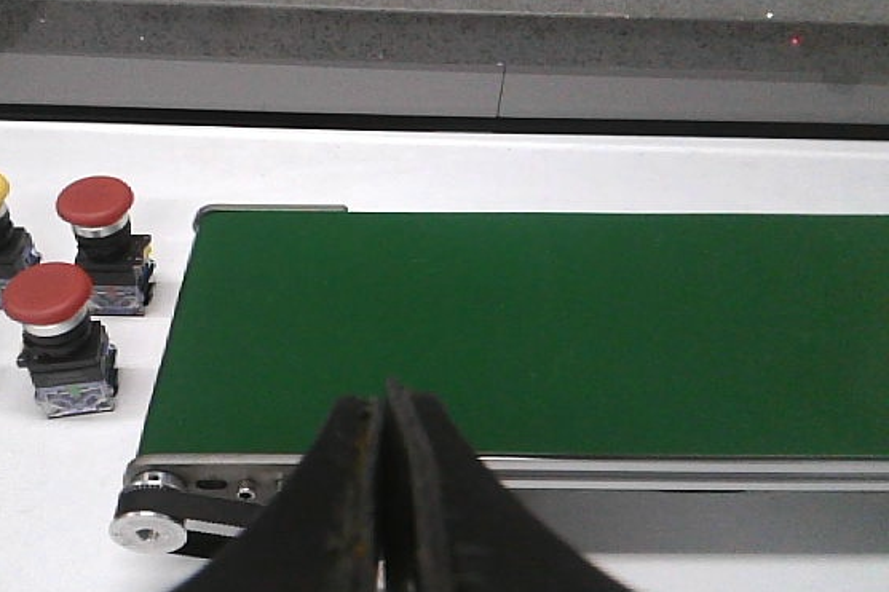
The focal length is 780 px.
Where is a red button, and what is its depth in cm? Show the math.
Location: (96, 201)
Edge pixels: (56, 201), (133, 201)
Size in the image = 133 - 56 = 77 px
Real size ~ 3.8 cm
Distance from the camera = focal length * real size / size in the image = 780 * 3.8 / 77 = 38.5 cm
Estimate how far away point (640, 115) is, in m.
0.590
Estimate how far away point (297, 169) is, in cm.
55.5
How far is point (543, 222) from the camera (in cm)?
40.7
